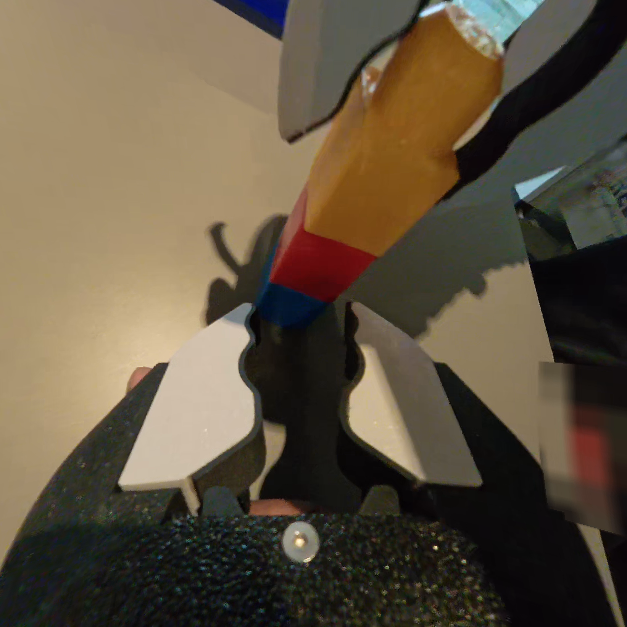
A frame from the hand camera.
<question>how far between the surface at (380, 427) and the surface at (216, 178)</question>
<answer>~188 millimeters</answer>
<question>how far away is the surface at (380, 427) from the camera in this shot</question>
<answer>~73 millimeters</answer>
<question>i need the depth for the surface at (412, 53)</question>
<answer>~75 millimeters</answer>
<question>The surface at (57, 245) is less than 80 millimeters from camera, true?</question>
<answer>No</answer>
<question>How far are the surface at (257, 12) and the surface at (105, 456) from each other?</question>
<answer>~391 millimeters</answer>
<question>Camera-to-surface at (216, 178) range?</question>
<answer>~201 millimeters</answer>
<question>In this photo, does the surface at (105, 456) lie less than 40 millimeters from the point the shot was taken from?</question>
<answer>No</answer>
